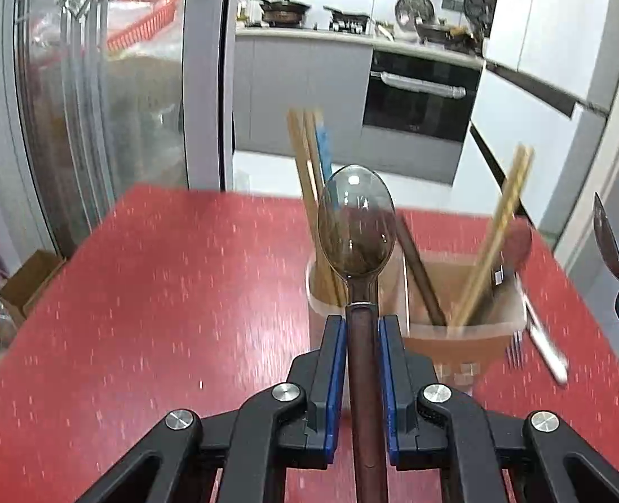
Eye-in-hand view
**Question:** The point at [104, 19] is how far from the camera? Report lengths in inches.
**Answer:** Approximately 19.5 inches.

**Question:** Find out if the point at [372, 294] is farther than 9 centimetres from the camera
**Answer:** Yes.

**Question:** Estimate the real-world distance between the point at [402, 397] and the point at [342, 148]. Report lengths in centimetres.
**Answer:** Approximately 200.8 centimetres.

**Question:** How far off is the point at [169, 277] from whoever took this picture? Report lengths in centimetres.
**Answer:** Approximately 42.7 centimetres.

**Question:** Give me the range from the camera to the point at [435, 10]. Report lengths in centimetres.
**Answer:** Approximately 173.1 centimetres.

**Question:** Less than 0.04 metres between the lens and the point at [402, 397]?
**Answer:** No.

